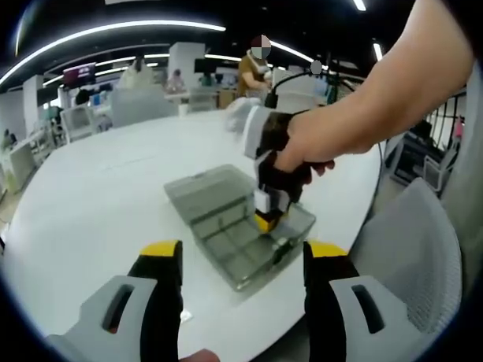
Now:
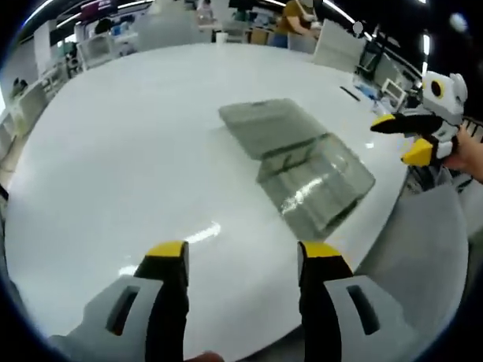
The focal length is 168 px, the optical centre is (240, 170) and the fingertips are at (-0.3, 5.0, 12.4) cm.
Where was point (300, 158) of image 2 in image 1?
[238, 216]
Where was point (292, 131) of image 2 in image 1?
[232, 194]
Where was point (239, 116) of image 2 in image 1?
[182, 189]
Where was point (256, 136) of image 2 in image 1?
[195, 204]
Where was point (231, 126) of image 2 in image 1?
[174, 200]
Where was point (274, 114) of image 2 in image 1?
[214, 181]
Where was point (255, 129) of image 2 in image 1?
[196, 198]
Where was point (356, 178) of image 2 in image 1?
[296, 220]
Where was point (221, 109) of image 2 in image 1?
[165, 186]
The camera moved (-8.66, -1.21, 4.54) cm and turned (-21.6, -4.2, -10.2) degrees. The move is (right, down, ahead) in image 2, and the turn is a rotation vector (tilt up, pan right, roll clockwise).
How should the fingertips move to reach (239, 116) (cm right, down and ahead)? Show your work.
In image 1: (182, 189)
Lens distortion: too large to triangulate
Estimated depth: about 27.7 cm
Right of the camera: about -0.3 cm
Down from the camera: about -9.3 cm
From the fingertips = (right, down, depth) - fingertips = (-0.3, -9.3, 27.7) - (-0.3, 5.0, 12.4) = (0.0, -14.3, 15.3) cm
If I closed now, would that point be between the fingertips? no
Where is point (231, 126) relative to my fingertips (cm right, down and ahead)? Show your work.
In image 1: (174, 200)
Lens distortion: too large to triangulate
Estimated depth: about 23.7 cm
Right of the camera: about -1.4 cm
Down from the camera: about -6.4 cm
From the fingertips = (right, down, depth) - fingertips = (-1.4, -6.4, 23.7) - (-0.3, 5.0, 12.4) = (-1.1, -11.4, 11.3) cm
If I closed now, would that point be between the fingertips? no
